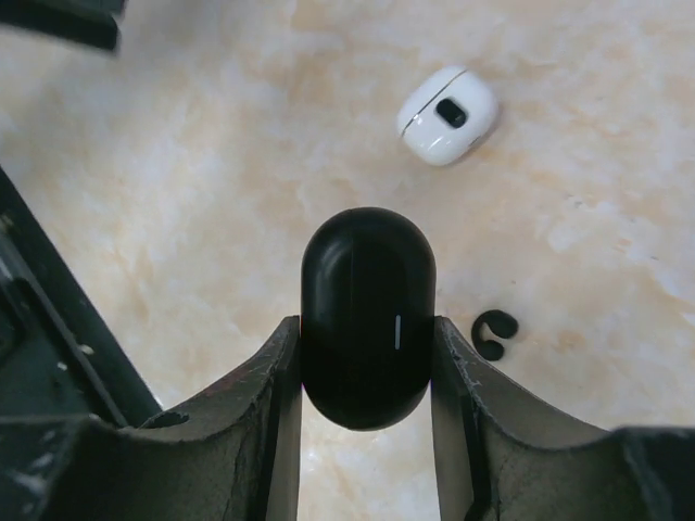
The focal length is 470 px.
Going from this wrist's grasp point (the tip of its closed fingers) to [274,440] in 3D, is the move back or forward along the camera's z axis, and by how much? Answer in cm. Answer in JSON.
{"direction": "back", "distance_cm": 6.7}

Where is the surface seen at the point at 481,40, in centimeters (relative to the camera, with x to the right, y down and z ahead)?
(8.1, -13.2, 27.6)

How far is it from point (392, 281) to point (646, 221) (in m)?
0.181

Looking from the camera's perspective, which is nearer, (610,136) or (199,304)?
(610,136)

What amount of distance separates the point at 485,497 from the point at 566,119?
242 millimetres

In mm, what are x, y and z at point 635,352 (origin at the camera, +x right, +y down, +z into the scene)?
(146, 46, 224)

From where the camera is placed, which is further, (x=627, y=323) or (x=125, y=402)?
(x=125, y=402)

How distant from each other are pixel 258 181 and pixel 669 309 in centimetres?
24.6

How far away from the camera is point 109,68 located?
364 millimetres

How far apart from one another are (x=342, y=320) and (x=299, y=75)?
0.759 feet

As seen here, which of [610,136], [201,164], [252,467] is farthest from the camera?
[201,164]

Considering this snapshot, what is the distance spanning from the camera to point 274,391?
0.298 ft

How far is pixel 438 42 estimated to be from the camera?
11.19 inches

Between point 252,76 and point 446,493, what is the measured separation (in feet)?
0.967

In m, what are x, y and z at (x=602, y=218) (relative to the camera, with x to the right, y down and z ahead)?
(0.136, -0.022, 0.239)

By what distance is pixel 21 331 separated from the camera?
0.343m

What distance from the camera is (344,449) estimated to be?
10.36 inches

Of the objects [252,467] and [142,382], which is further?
[142,382]

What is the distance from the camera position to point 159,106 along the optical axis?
343 mm

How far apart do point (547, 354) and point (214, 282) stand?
20.4 cm

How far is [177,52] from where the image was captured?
346 mm

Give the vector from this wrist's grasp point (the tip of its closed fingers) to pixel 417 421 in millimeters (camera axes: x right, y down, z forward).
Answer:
(30, 66, 104)

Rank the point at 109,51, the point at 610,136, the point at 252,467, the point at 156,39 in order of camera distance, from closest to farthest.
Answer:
the point at 252,467, the point at 109,51, the point at 610,136, the point at 156,39

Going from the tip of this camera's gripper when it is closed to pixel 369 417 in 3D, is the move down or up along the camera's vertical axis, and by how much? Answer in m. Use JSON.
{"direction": "down", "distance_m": 0.022}

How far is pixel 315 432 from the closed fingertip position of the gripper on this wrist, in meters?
0.146

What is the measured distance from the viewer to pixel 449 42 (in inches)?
11.10

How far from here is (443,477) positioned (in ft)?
0.349
